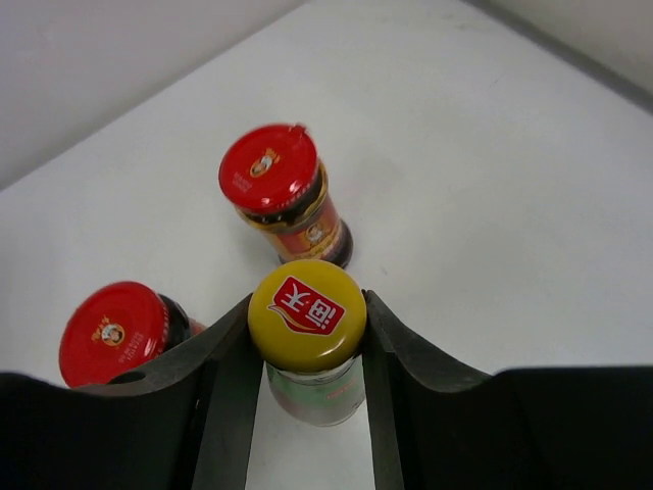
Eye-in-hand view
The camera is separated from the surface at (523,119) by 14.8 inches.
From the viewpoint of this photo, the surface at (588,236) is 12.3 inches away.
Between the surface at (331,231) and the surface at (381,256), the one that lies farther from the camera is the surface at (381,256).
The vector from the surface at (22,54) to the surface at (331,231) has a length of 16.7 inches.
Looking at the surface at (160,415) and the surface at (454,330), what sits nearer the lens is the surface at (160,415).
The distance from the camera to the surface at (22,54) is 17.6 inches.
